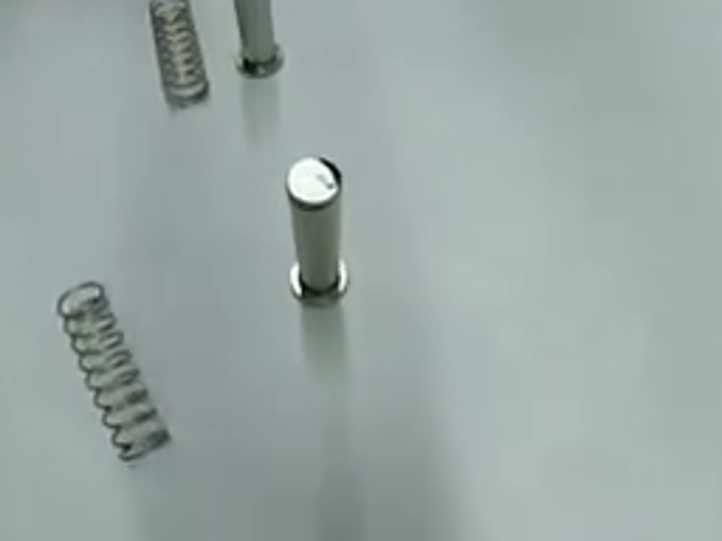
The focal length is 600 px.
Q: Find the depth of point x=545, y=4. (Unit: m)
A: Somewhere near 0.230 metres.
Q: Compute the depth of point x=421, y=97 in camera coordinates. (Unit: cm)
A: 20.3 centimetres.
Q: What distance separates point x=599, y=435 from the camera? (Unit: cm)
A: Roughly 15.9 centimetres from the viewpoint.
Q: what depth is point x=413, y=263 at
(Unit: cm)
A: It's about 17.7 centimetres away.
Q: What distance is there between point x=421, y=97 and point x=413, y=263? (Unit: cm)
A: roughly 6.4 centimetres
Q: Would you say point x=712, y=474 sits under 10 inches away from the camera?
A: Yes.
